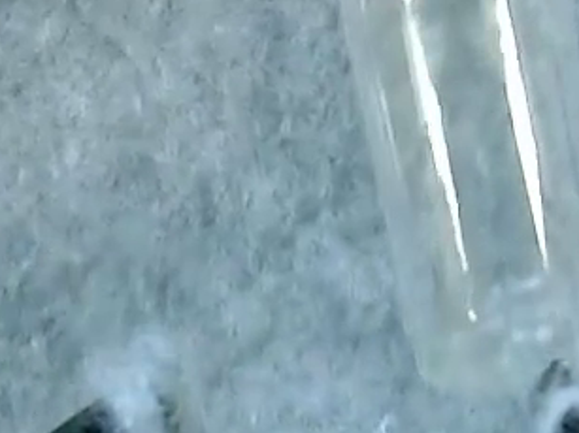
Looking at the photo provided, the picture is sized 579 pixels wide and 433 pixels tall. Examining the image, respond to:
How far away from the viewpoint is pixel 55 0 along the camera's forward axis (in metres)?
0.19

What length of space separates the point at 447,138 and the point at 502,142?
0.01 metres

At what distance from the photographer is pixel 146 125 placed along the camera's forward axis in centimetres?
19.4

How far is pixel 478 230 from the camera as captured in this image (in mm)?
198

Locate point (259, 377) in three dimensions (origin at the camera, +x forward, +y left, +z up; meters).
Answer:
(0.204, 0.007, -0.039)

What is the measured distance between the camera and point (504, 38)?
0.19 meters

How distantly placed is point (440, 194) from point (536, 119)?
2.6 centimetres

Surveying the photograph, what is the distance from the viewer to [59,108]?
19.3 centimetres

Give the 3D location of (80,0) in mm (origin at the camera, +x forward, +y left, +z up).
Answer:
(190, 47, 48)

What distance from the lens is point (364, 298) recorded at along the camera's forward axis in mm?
201

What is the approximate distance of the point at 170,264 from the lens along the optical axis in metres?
0.20

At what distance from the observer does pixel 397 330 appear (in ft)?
0.66

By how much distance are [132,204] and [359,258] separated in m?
0.05

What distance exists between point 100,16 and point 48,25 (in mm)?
12
